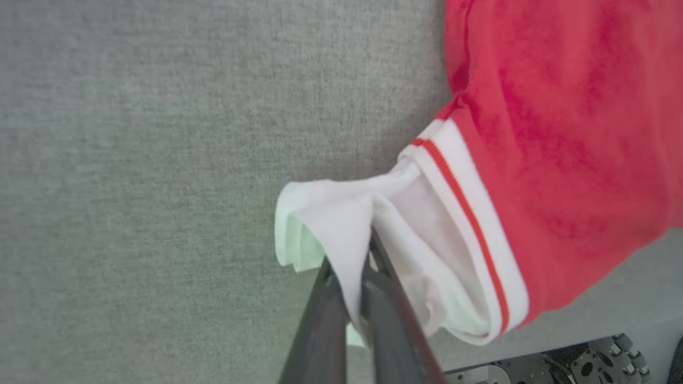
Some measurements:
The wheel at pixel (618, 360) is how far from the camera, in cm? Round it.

About 43 cm.

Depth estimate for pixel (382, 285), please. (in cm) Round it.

About 7 cm.

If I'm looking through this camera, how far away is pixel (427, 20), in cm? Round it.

About 11 cm.

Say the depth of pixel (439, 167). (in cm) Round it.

About 9 cm.

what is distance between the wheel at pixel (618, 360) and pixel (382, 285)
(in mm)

About 599 mm.

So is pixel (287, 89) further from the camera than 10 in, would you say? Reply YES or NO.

NO.

